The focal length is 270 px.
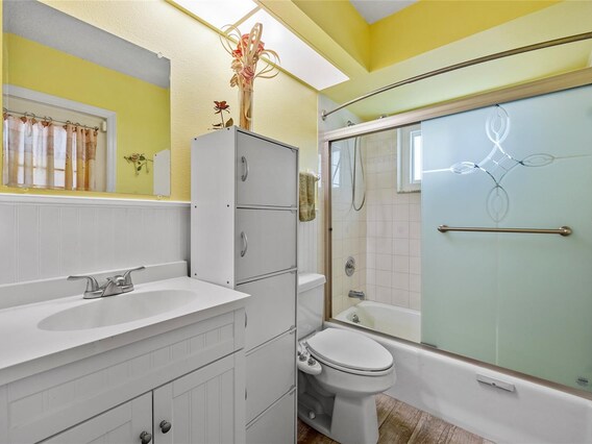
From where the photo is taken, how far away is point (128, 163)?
3.87ft

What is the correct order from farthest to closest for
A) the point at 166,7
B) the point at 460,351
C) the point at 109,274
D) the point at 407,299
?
the point at 407,299 > the point at 460,351 > the point at 166,7 > the point at 109,274

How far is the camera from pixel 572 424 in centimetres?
128

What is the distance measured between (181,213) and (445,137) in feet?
5.51

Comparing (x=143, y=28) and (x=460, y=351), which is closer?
(x=143, y=28)

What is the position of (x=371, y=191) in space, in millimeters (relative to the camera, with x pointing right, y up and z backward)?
(776, 315, -2747)

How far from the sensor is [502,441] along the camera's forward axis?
4.68 ft

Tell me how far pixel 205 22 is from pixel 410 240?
227cm

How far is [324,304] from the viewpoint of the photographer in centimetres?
221

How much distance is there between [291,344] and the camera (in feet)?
4.49

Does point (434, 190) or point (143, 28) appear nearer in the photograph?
point (143, 28)

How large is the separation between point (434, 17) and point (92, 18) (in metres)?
1.84

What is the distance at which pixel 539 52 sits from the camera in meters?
1.64

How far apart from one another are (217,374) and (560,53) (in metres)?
2.56

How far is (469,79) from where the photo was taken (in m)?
1.95

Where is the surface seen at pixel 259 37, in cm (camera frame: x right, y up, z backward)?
(-18, 90, -130)

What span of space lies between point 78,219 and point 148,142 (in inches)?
17.1

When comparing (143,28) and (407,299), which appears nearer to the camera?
(143,28)

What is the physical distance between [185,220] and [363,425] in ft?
4.60

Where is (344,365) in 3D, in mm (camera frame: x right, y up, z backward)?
(255, -752, -1406)

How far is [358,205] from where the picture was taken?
8.77ft

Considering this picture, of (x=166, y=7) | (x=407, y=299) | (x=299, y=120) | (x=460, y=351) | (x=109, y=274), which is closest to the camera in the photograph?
(x=109, y=274)

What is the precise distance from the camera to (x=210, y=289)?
43.5 inches
